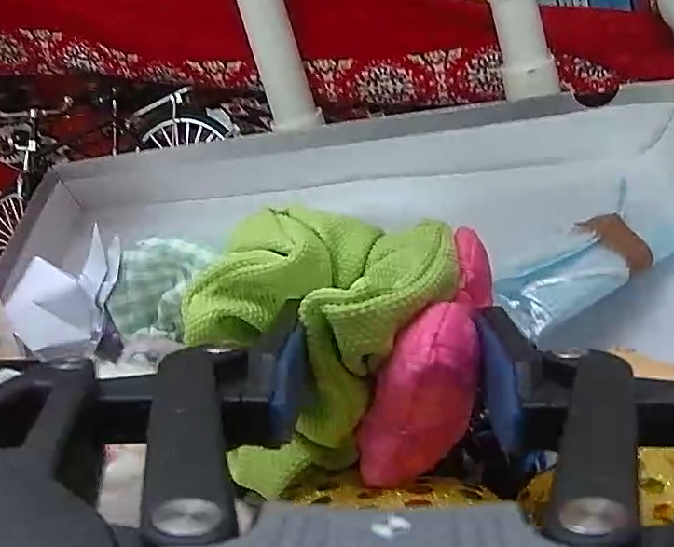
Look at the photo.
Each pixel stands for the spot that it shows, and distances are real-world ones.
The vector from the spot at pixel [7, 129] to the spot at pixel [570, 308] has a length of 12.3 inches.
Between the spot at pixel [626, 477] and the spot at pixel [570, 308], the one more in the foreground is the spot at pixel [626, 477].
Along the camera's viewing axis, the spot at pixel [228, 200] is 12.3 inches out.
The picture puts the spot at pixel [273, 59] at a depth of 11.8 inches.
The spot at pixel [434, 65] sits 12.6 inches from the camera.
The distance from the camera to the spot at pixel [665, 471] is 5.3 inches.
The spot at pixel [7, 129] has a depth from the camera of 14.1 inches.
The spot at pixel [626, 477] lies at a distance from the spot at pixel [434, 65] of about 11.1 inches.
